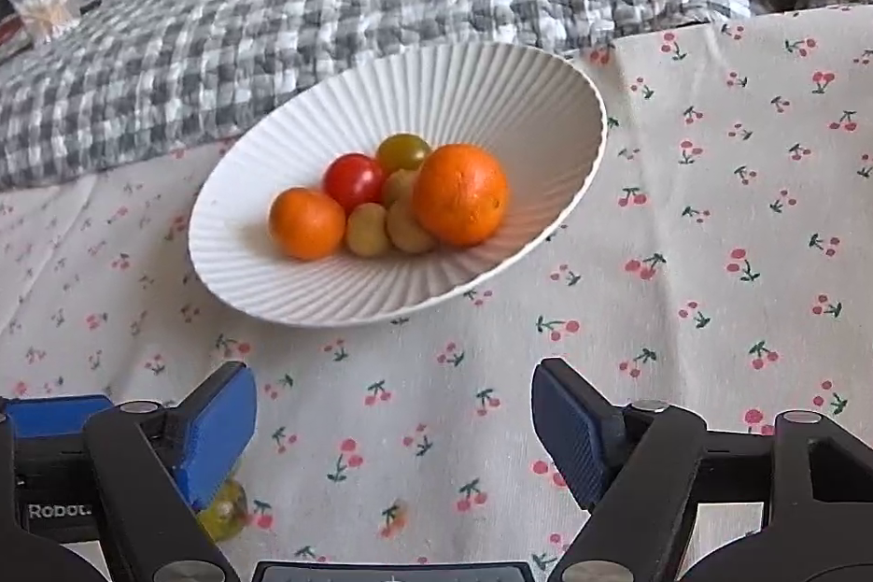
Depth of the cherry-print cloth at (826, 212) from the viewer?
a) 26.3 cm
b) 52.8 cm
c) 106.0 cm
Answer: a) 26.3 cm
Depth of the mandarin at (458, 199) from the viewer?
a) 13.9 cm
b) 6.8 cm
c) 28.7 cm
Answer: c) 28.7 cm
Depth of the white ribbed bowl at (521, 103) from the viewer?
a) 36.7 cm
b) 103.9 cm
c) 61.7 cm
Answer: a) 36.7 cm
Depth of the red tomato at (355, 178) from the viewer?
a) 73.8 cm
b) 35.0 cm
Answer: b) 35.0 cm
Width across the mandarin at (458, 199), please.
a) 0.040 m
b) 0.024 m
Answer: a) 0.040 m
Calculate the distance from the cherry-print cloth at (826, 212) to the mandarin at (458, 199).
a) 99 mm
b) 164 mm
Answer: b) 164 mm
